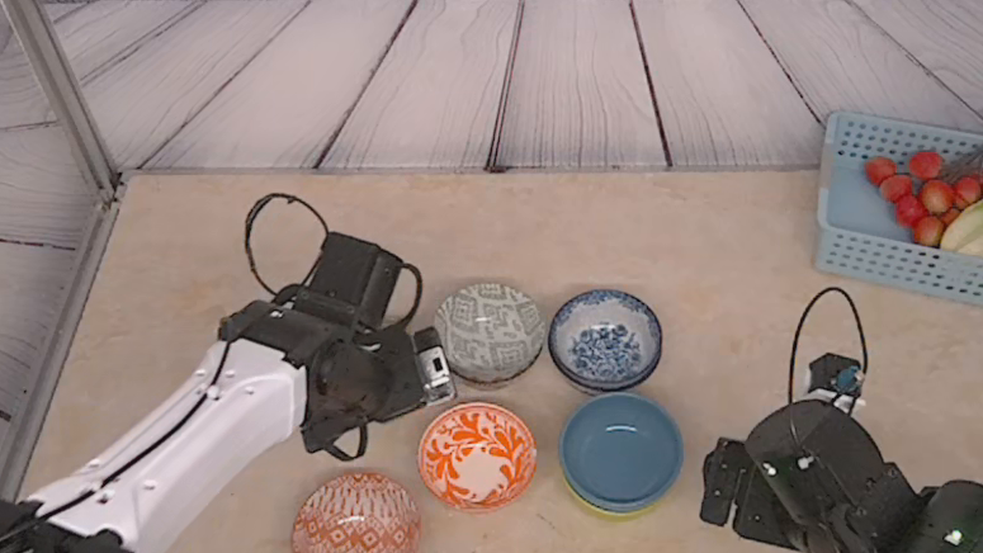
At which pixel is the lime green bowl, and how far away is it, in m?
(568, 485), 0.898 m
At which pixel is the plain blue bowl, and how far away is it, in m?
(618, 452), 0.926 m
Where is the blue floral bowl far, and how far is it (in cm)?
(603, 340), 103.7 cm
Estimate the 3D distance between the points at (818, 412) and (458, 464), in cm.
44.0
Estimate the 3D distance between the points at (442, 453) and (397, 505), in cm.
7.0
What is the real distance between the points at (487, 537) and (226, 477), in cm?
42.4
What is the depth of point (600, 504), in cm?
88.3
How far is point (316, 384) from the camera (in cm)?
63.3
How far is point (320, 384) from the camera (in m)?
0.64
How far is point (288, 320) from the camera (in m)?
0.64
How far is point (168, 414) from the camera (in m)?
0.54
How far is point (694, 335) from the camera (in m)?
1.09
